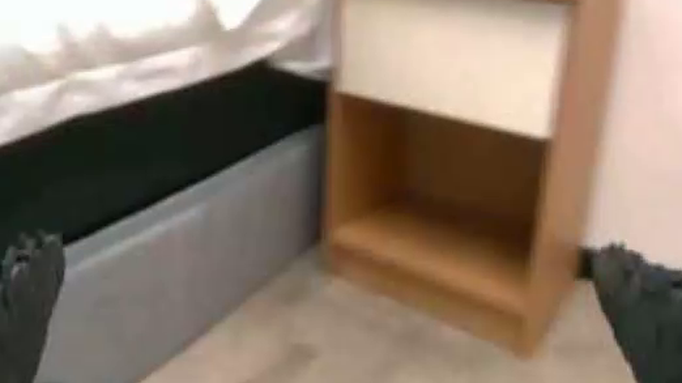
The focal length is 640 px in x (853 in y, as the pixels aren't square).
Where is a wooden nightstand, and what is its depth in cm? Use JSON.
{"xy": [468, 143], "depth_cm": 130.4}
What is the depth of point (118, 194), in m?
0.900
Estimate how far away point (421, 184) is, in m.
1.390
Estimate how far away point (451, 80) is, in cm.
100.4
